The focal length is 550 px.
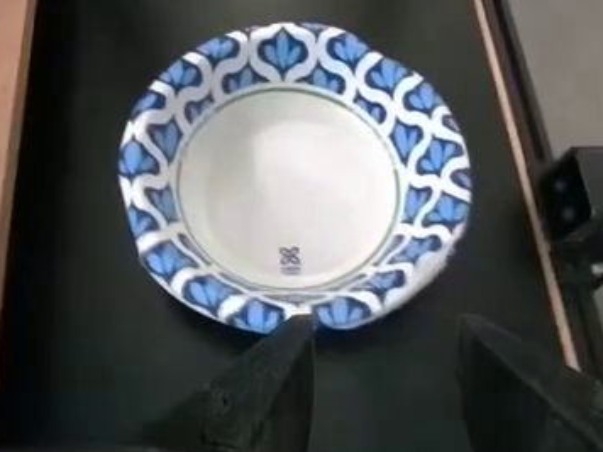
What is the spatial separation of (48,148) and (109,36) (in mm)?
88

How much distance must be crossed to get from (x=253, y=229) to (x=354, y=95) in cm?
10.3

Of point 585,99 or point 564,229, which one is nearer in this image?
point 564,229

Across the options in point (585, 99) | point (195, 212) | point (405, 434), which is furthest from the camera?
point (585, 99)

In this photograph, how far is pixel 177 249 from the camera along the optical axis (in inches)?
10.71

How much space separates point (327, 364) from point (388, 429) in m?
0.046

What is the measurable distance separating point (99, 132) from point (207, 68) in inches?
3.10

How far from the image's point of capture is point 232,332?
29.4cm

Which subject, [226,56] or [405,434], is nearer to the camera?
[405,434]

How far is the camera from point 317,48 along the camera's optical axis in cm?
32.5

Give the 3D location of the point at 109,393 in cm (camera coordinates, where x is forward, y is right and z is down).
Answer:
(27.9, -9.6, 8.4)

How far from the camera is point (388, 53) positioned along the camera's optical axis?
37.4 centimetres

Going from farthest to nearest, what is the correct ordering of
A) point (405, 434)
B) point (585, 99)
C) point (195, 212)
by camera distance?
point (585, 99) → point (195, 212) → point (405, 434)

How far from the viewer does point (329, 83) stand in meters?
0.337

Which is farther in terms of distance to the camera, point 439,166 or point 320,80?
point 320,80

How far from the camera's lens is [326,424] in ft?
0.912

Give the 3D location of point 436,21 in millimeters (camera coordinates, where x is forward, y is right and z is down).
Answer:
(388, 96, -145)

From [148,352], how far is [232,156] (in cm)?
12.1

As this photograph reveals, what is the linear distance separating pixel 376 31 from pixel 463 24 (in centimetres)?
6.4

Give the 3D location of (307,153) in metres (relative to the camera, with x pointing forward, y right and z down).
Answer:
(0.334, 0.004, -0.044)

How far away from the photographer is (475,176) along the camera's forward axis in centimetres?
33.9

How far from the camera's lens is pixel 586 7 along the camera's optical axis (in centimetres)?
152.8

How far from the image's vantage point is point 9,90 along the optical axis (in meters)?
0.295
